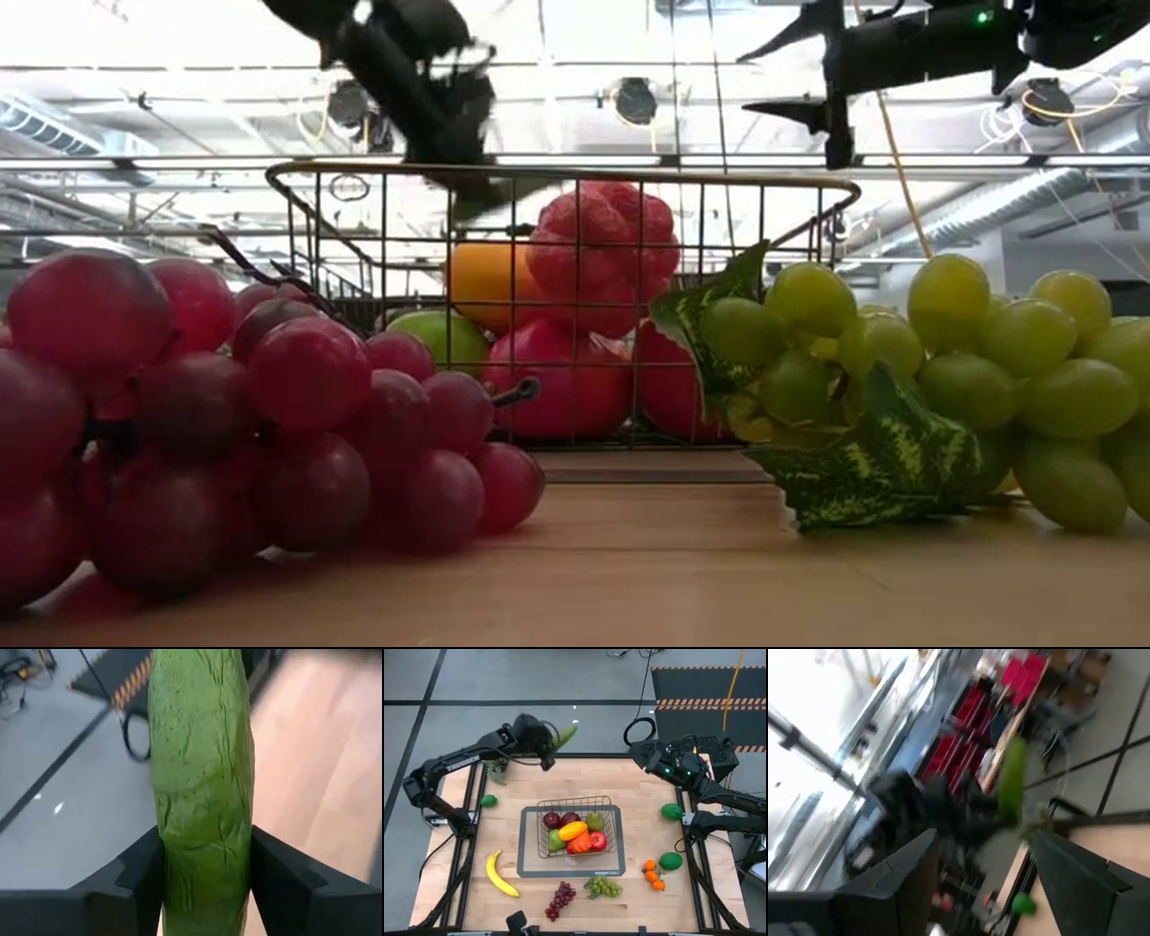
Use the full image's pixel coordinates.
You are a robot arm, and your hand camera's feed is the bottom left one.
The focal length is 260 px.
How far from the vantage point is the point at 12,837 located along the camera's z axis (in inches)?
52.00

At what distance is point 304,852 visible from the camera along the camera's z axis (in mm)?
325

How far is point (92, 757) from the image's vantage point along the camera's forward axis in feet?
5.00

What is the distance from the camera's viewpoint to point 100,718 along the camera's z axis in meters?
1.69

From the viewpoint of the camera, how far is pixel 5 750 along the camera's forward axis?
1.64 m

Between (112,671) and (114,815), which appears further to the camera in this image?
(112,671)

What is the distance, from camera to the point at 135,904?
6.1cm

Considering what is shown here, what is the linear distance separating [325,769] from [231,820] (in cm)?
34.8

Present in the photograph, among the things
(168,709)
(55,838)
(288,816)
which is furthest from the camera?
(55,838)

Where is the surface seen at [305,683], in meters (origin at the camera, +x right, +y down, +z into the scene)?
(0.203, -0.192, 0.463)

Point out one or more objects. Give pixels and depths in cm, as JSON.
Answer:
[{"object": "cucumber", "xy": [201, 769], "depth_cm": 7.9}]

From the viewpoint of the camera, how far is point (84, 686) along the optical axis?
6.091 feet

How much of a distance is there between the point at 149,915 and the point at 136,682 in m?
1.90

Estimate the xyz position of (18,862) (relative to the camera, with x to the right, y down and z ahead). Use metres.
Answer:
(-0.868, 0.350, 1.246)

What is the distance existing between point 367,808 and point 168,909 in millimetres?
349

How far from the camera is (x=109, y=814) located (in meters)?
1.32

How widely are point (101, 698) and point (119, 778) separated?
2.338 ft

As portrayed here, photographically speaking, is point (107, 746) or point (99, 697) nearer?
point (107, 746)
